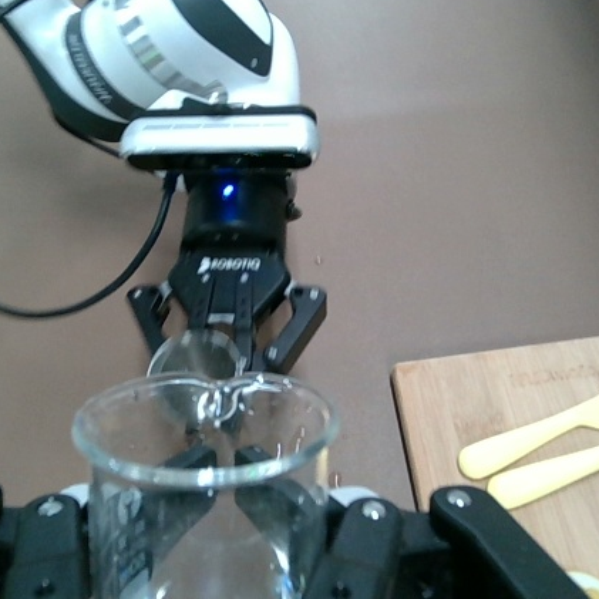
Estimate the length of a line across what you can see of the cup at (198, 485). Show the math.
True size: about 4.9 cm
Opposite edges: (90, 485), (327, 485)
Size in pixels = 327 - 90 = 237 px
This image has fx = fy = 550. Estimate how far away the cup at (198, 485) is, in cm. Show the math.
Depth = focal length * true size / size in pixels = 550 * 4.9 / 237 = 11.4 cm
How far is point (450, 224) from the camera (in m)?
0.51
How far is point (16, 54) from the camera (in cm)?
72.5
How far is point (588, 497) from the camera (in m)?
0.37
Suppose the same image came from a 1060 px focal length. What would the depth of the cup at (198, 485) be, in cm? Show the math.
Depth = focal length * true size / size in pixels = 1060 * 4.9 / 237 = 21.9 cm
